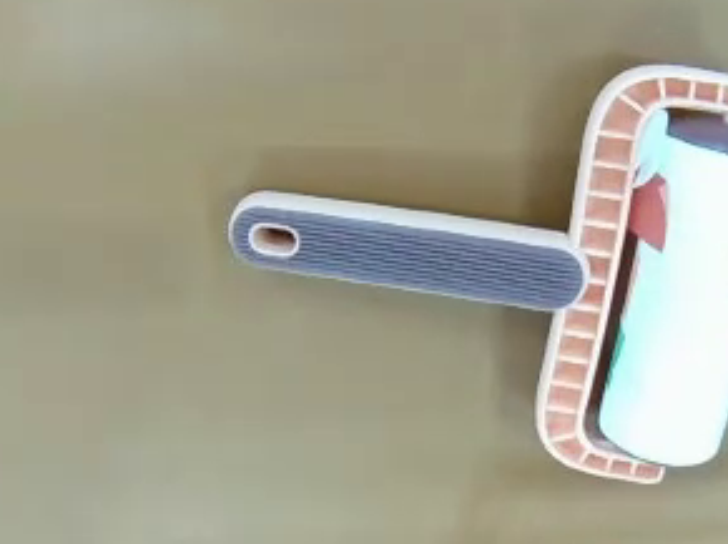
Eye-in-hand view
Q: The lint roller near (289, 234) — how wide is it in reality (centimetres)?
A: 2.5 centimetres wide.
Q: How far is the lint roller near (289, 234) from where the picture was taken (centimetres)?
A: 29.7 centimetres.
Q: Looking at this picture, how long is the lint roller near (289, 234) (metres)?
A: Roughly 0.115 metres.
